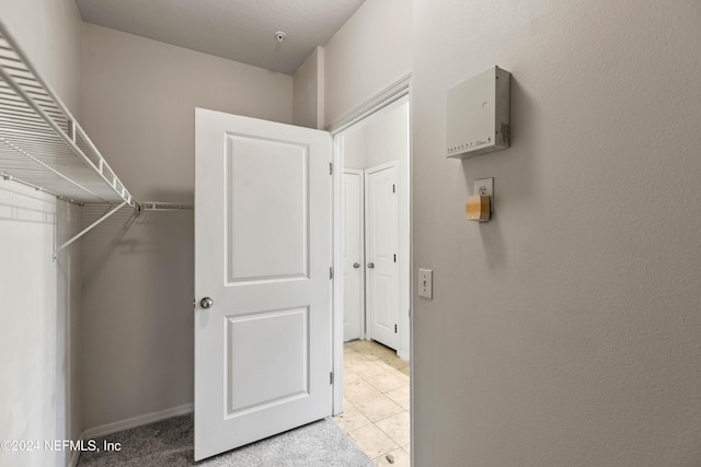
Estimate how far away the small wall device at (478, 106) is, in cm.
99.8
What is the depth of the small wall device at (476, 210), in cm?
104.6
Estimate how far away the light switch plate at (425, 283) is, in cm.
130.3
